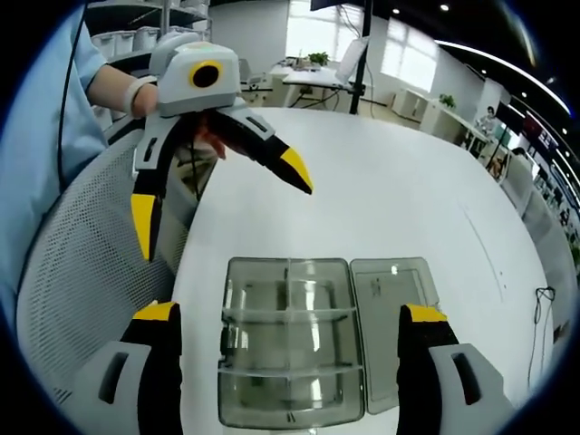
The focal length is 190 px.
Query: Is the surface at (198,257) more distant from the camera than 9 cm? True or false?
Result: true
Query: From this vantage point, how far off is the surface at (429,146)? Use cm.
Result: 54.2 cm, roughly.
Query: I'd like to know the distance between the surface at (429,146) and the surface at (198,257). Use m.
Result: ~0.785 m
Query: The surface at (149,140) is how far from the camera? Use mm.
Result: 109 mm.
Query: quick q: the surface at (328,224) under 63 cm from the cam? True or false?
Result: true
